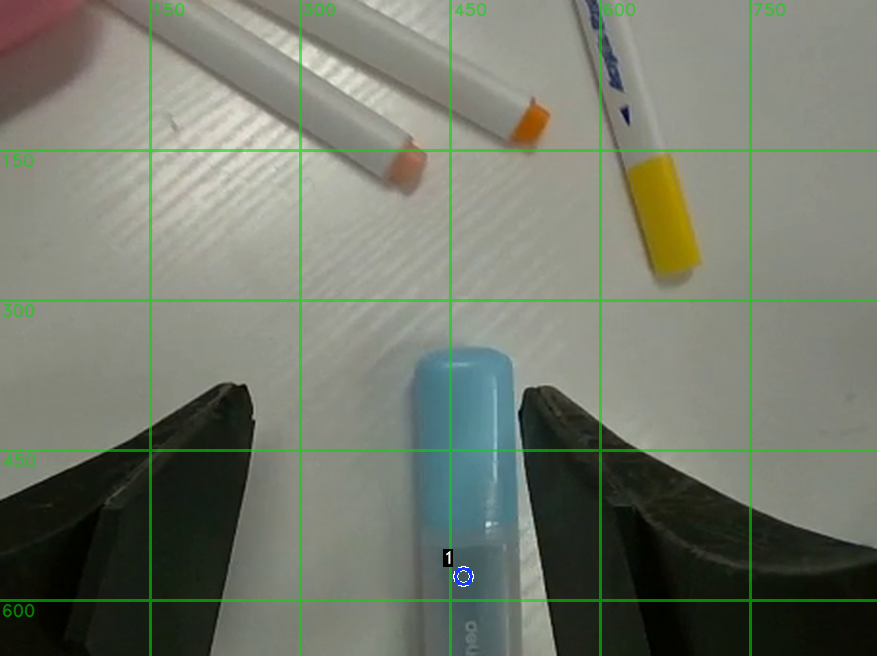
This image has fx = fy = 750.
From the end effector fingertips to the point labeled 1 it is 5.5 cm.
